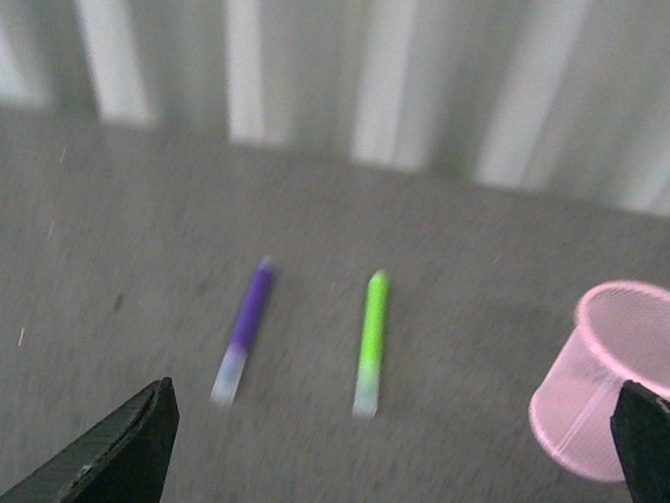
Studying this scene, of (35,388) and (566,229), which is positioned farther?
(566,229)

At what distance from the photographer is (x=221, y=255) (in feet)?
1.615

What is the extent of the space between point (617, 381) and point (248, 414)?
0.747ft

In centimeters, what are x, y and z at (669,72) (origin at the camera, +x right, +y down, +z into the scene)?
(34.0, -18.1, 55.3)

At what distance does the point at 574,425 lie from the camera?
0.330 meters

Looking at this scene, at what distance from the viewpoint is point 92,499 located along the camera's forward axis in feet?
0.230

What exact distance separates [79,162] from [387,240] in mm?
353

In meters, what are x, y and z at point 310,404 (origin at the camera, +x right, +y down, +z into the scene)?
(-0.017, 0.106, 0.368)

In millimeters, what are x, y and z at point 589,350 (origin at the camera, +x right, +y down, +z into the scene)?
(146, 57, 304)

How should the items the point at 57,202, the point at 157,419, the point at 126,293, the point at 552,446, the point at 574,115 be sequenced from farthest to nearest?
the point at 574,115
the point at 57,202
the point at 126,293
the point at 552,446
the point at 157,419

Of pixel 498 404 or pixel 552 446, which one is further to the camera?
pixel 498 404

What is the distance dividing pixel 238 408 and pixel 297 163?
351 millimetres

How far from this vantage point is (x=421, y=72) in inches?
22.17

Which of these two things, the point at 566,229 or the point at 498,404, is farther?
the point at 566,229

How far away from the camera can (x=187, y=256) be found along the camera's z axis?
0.487 m

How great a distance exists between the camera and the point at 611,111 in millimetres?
602

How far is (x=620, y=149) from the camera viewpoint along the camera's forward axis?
2.032ft

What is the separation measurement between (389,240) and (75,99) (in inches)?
17.63

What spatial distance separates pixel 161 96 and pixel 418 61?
30.1 centimetres

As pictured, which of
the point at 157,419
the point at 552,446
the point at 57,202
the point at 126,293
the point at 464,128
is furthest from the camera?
the point at 464,128

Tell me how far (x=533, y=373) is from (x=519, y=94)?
30.3 centimetres

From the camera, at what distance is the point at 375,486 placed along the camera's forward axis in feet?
1.063

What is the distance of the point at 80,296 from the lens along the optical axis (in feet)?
1.432
